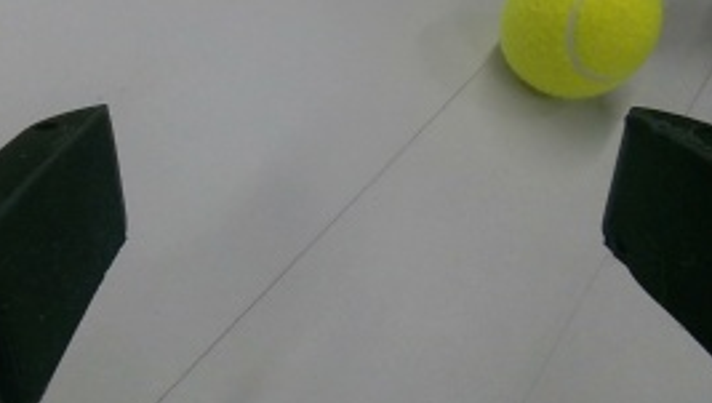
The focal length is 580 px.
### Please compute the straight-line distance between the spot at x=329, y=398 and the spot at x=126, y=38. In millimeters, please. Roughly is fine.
~171 mm

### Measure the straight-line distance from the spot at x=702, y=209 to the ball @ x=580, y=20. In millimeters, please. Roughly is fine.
~177 mm

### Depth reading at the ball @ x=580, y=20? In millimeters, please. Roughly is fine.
~235 mm

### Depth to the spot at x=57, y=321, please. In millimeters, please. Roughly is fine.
~78 mm

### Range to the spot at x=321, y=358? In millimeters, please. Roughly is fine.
~195 mm

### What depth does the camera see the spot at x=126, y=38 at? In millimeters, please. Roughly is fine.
~244 mm

